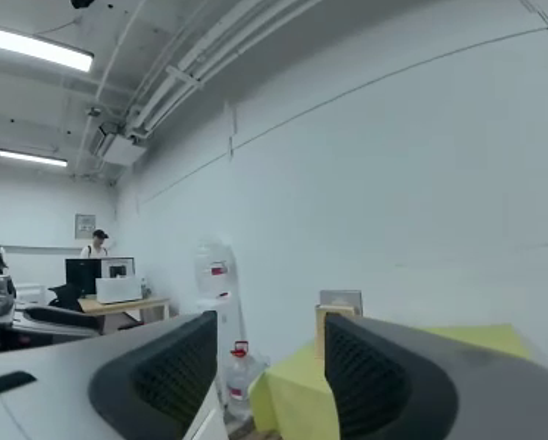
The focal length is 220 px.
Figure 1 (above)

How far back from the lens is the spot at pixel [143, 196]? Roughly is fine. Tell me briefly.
Around 3.7 metres.
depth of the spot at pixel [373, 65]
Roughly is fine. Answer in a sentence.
It's 1.2 metres away.
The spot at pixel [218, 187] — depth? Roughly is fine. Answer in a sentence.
That's 2.2 metres.
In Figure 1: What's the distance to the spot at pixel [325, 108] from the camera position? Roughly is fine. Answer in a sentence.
It's roughly 1.4 metres from the lens.
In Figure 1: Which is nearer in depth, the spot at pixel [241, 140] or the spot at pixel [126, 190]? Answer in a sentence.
The spot at pixel [241, 140] sits closer.
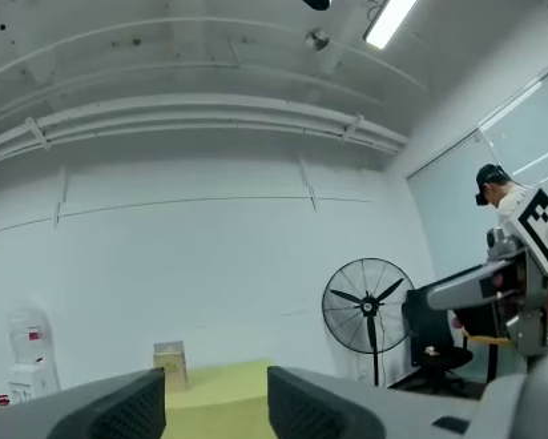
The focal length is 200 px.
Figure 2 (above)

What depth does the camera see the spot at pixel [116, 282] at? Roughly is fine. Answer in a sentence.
It's roughly 1.2 metres from the lens.
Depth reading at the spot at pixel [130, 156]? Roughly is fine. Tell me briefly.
Around 1.7 metres.
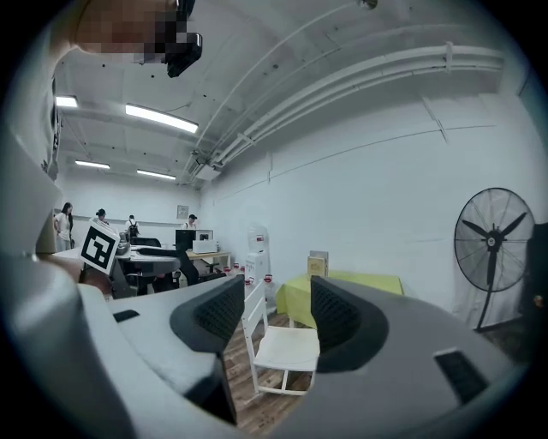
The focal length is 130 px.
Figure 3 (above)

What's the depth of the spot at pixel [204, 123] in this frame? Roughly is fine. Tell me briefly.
2.5 metres or so.
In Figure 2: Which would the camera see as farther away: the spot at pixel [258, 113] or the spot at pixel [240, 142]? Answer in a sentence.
The spot at pixel [240, 142] is the more distant one.
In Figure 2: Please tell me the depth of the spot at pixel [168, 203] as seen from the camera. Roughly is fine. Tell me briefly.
Depth: 1.6 metres.
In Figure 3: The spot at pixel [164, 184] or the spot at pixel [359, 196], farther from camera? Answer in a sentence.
The spot at pixel [164, 184] is the farther one.
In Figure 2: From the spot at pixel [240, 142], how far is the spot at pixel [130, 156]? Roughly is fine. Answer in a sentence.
That's roughly 1.2 metres.
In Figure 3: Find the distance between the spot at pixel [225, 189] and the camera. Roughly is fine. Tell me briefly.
Close to 3.7 metres.
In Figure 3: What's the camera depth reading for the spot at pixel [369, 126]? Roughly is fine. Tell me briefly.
About 1.2 metres.
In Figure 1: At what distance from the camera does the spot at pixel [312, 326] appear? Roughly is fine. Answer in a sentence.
I'd estimate 1.4 metres.
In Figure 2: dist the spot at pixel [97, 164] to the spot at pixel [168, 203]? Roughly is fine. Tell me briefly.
Just about 0.9 metres.
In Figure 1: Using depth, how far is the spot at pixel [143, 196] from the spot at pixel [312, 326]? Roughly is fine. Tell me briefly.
Approximately 3.7 metres.
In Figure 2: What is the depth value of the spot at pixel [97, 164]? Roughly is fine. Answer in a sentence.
The depth is 1.6 metres.
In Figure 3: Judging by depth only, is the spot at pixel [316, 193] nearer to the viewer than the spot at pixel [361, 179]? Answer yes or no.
No.
